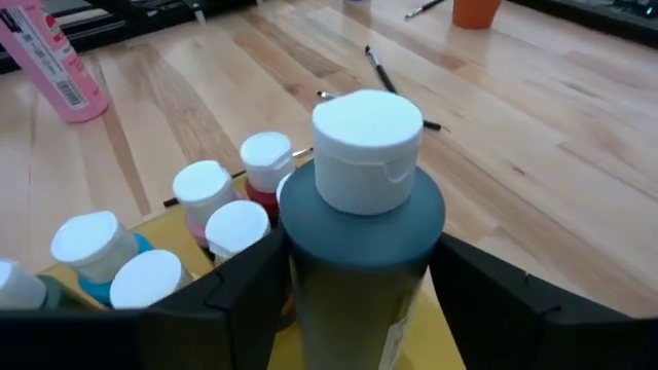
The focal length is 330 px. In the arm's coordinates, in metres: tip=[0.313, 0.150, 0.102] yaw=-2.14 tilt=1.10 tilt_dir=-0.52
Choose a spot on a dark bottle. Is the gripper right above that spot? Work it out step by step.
Dark bottle: pixel (359, 236)
Where the gripper would land: (361, 243)
Offset right in the image ~ -0.002 m
Offset up in the image ~ -0.011 m (measured in the arm's xy plane; from this camera angle, the point appears above the landing spot)
Image right, in the arm's axes = (cos(yaw), sin(yaw)) = (cos(-2.14), sin(-2.14)) = (-0.539, -0.842)
Image up, in the arm's axes = (-sin(yaw), cos(yaw)) = (0.842, -0.539)
Move = offset right * image right + offset up * image up = -0.002 * (-0.539, -0.842) + (-0.011) * (0.842, -0.539) = (-0.008, 0.008) m
New position = tip + move = (0.313, 0.150) + (-0.008, 0.008) = (0.305, 0.158) m
Length of the move = sqrt((-0.008)**2 + 0.008**2) = 0.011 m
Lined up (within 0.02 m)? 0.011 < 0.02, so yes
